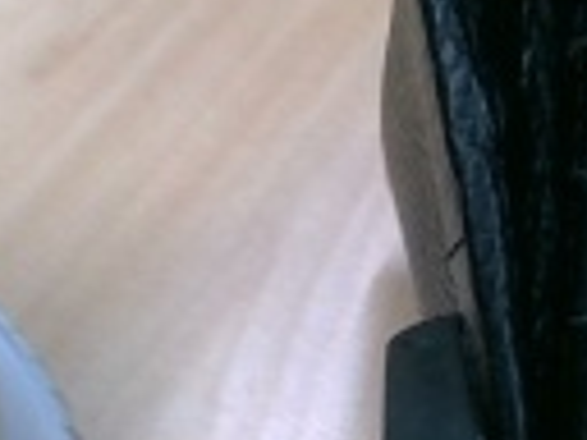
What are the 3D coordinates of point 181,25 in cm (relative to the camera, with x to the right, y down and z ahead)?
(-3.3, -5.9, 32.4)

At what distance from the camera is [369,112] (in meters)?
0.31

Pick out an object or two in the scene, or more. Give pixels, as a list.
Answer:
- wallet (543, 139)

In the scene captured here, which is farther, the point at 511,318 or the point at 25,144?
the point at 25,144

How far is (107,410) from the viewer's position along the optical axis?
262mm

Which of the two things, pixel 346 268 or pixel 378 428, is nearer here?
pixel 378 428

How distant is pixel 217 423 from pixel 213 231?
57 millimetres

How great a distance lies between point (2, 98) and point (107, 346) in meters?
0.09

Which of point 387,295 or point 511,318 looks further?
point 387,295

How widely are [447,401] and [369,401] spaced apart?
0.18 meters

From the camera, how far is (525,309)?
0.291 feet

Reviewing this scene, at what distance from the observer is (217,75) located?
31.5 cm

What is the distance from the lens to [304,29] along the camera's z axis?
12.77 inches

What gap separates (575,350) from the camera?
8.5 cm

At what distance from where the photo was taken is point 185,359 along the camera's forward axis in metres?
0.27

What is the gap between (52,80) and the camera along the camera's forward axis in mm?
314

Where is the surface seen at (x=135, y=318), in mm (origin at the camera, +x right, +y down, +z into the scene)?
(-42, 27, 275)

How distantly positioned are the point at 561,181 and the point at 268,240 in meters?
0.20
